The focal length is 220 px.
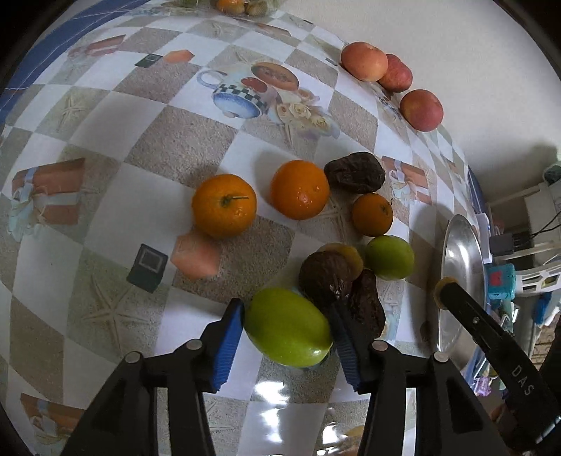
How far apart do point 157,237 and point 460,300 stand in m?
0.207

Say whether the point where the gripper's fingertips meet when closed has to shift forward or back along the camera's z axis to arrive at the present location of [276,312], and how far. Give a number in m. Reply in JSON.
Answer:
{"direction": "back", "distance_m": 0.029}

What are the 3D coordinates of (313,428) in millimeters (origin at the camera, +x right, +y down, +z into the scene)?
(24, 150, 129)

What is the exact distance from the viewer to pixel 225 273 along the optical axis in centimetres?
12.7

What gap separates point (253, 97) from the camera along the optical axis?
0.517 ft

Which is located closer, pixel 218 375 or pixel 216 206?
pixel 218 375

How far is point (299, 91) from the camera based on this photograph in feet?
0.590

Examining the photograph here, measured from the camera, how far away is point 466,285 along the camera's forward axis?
0.276 m

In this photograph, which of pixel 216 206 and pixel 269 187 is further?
pixel 269 187

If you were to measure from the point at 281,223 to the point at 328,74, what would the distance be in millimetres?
217

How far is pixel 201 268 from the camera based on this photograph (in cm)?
12.1

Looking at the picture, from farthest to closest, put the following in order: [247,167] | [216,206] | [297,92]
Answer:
[297,92]
[247,167]
[216,206]

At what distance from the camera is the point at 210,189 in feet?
0.345

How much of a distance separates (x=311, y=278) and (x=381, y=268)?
65 millimetres

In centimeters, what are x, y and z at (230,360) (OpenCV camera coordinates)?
(-2.4, 5.0, 8.4)

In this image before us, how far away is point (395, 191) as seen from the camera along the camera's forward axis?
213 mm

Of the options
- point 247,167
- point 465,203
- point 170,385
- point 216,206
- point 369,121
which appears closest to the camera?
point 170,385

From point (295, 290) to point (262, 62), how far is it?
0.230 metres

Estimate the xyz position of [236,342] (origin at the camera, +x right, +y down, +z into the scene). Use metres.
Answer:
(-0.023, 0.047, 0.096)

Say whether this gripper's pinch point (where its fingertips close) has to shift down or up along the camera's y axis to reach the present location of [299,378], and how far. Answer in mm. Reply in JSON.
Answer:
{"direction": "down", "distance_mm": 60}

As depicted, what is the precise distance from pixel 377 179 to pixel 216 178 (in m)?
0.129

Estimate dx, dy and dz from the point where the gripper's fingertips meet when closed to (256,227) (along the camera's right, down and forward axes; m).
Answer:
(-0.018, -0.047, 0.010)

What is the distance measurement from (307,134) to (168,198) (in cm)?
12.9

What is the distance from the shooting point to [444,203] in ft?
0.856

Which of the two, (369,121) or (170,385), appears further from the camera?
(369,121)

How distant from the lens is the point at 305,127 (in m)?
0.174

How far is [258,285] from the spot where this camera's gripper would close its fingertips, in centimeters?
1.9
